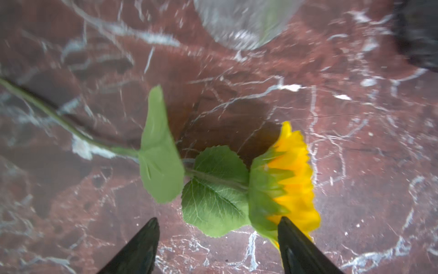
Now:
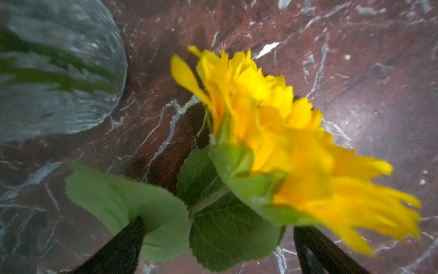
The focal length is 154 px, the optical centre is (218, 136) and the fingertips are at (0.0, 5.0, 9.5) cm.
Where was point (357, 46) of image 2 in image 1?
[377, 132]
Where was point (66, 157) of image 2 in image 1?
[187, 45]
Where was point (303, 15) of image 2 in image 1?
[367, 97]
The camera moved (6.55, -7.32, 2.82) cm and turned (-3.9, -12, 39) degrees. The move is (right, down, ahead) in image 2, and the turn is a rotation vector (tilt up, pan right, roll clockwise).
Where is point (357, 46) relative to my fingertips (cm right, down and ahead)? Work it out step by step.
In image 1: (377, 132)
Lens distortion: small
With the camera's turn undone = (377, 132) rotated by (3.9, 12, -39) degrees = (409, -25)
Disparity in y = -25 - 46 = -71 px
Pixels from centre = -25 - 136 = -161 px
Depth = (focal length * move down - pixels from centre * move ahead) / disparity = (154 * (-7.32) - (-161) * 2.82) / (-71) = (-1127.28 - (-454.02)) / (-71) = -673.26 / (-71) = 9.5 cm
Right of the camera ~ 8.6 cm
Down from the camera ~ -5.2 cm
From the fingertips = (right, down, depth) - fingertips = (8.6, -5.2, 9.5) - (0.0, 5.0, 9.5) = (8.6, -10.2, 0.0) cm
Is that point where the fingertips would close? no
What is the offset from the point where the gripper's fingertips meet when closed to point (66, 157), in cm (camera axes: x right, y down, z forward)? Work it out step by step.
In image 1: (187, 45)
Lens distortion: small
With the camera's turn undone = (187, 45) rotated by (3.9, 12, -39) degrees = (165, 66)
Disparity in x = 165 - 66 = 99 px
Pixels from centre = 165 - 218 = -53 px
Depth = (focal length * move right - pixels from centre * move ahead) / disparity = (154 * 6.55 - (-53) * 2.82) / 99 = (1008.7 - (-149.46)) / 99 = 1158.16 / 99 = 11.7 cm
Right of the camera = (x - centre x) * depth / focal length = (66 - 218) * 11.7 / 154 = -11.5 cm
Down from the camera = (y - centre y) * depth / focal length = (157 - 136) * 11.7 / 154 = 1.6 cm
From the fingertips = (right, down, depth) - fingertips = (-11.5, 1.6, 11.7) - (0.0, 5.0, 9.5) = (-11.5, -3.4, 2.2) cm
Is that point where the fingertips would close? no
